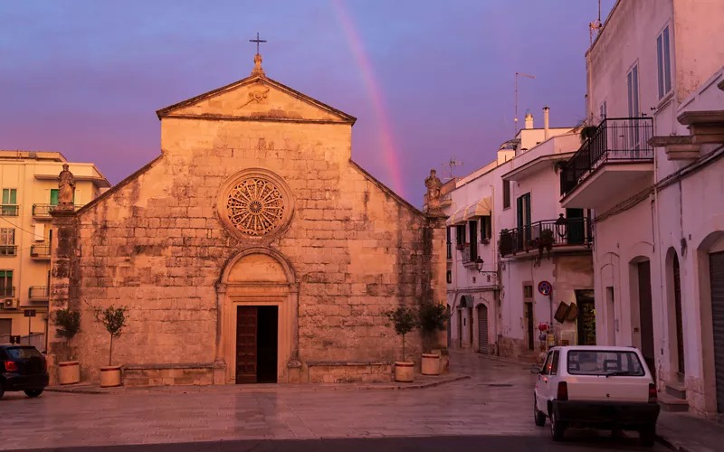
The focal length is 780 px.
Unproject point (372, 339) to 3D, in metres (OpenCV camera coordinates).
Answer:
(0.32, 3.53, 24.22)

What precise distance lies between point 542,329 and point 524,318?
609 cm

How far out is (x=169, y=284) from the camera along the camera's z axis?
23.5 meters

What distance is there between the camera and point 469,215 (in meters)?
38.8

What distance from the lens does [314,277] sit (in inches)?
956

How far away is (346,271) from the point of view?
80.1 ft

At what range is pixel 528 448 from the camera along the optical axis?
1077 centimetres

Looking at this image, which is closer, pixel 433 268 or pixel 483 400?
pixel 483 400

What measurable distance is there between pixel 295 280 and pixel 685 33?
44.5 feet

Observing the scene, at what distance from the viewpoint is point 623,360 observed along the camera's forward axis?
1148cm

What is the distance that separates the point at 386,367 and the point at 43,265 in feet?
108

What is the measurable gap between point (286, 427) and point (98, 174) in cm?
4171

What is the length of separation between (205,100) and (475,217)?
18.0 metres

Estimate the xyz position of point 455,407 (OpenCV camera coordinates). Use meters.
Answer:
(2.01, 3.89, 16.67)

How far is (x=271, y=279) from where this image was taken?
24219 mm

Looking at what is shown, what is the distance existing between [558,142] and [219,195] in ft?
43.8

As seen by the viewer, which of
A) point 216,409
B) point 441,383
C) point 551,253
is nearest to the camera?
point 216,409

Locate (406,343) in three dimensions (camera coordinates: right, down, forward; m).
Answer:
(1.41, 3.71, 24.44)

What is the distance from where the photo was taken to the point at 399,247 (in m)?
24.8

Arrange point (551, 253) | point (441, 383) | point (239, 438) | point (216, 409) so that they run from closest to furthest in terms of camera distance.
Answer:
point (239, 438), point (216, 409), point (441, 383), point (551, 253)

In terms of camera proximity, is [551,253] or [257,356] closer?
[257,356]

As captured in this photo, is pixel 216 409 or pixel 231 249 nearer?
pixel 216 409

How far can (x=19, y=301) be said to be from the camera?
156 ft
